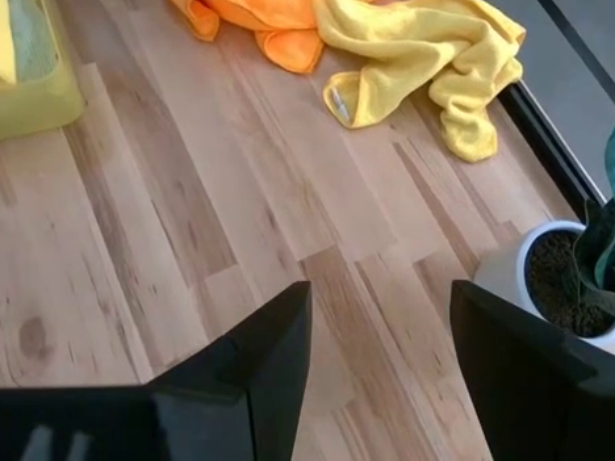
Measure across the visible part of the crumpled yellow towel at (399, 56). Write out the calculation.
Real size ≈ 19.6 cm
Edges: (319, 34), (505, 87)
Size in the image = √((505 - 319)² + (87 - 34)²) = 193 px
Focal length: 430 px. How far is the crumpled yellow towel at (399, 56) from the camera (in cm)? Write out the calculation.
Depth = focal length × real size / size in the image = 430 × 19.6 / 193 = 43.7 cm
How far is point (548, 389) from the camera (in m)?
0.06
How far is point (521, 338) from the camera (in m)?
0.07
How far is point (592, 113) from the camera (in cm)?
171.0
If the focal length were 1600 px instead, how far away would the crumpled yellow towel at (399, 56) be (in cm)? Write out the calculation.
Depth = focal length × real size / size in the image = 1600 × 19.6 / 193 = 162.5 cm
